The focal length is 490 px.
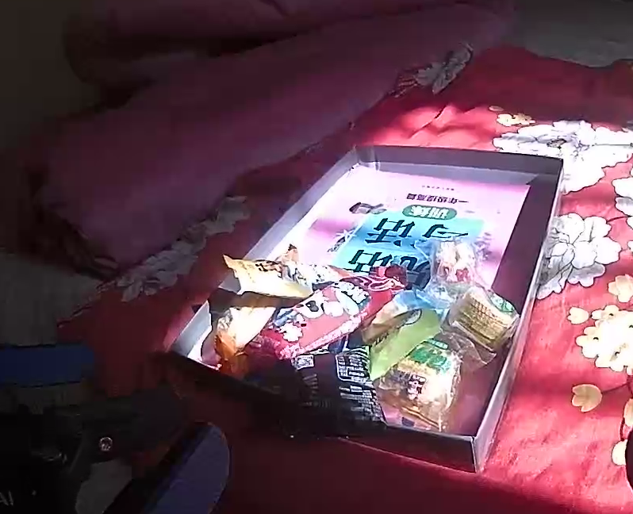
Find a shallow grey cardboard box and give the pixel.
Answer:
(519, 275)

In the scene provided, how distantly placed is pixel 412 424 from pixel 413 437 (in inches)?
0.52

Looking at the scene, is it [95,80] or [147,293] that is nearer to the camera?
[147,293]

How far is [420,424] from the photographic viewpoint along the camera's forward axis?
0.787 ft

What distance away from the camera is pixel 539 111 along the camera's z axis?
54.7 cm

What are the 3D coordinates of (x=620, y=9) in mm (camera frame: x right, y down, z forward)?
(869, -782, 1129)

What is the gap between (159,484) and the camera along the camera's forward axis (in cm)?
9.2

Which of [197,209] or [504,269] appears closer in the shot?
[504,269]

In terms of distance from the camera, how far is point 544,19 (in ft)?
3.517

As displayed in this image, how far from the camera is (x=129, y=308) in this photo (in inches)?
17.38

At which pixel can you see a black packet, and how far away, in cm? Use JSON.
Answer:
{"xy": [350, 387], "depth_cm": 24.0}

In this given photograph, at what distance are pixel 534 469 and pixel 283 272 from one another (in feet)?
0.639

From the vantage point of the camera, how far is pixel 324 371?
0.806ft

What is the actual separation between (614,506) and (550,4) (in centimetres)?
155.0

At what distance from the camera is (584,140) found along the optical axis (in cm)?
46.1

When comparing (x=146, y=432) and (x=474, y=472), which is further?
(x=474, y=472)

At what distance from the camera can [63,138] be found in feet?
1.678

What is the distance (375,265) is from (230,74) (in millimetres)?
452

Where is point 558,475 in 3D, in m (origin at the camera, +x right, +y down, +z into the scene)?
(0.117, 0.110, 0.204)
